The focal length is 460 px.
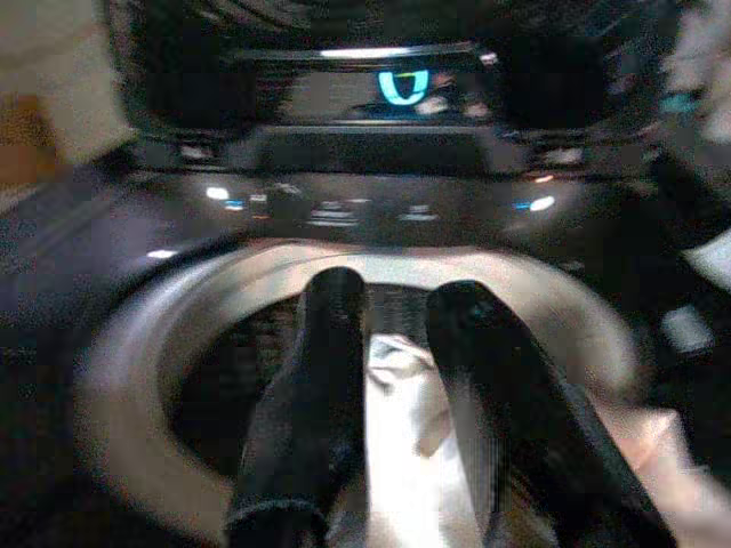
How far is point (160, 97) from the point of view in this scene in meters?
0.450

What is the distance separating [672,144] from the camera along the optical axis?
38.3 cm

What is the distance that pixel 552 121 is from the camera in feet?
1.289

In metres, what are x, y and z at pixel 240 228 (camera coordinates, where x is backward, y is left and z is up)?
(-0.506, 0.137, 0.044)

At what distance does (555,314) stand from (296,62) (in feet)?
1.108

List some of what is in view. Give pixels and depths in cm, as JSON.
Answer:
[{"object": "open drum", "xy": [171, 364], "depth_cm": 44.5}]

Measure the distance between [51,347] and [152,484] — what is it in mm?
137

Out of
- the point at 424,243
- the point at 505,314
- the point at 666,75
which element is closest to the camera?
the point at 505,314

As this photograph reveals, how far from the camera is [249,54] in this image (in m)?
0.421

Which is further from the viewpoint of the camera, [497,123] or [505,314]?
[497,123]

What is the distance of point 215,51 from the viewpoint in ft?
1.393

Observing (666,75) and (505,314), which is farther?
(666,75)

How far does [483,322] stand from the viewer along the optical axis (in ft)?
0.259

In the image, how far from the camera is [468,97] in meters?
0.404

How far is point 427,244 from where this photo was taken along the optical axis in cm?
48.1

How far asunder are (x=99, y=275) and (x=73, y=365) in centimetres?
9.3

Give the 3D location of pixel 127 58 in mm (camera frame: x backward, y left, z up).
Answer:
(-435, 225, 199)

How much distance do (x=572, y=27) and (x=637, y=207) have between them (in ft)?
0.493
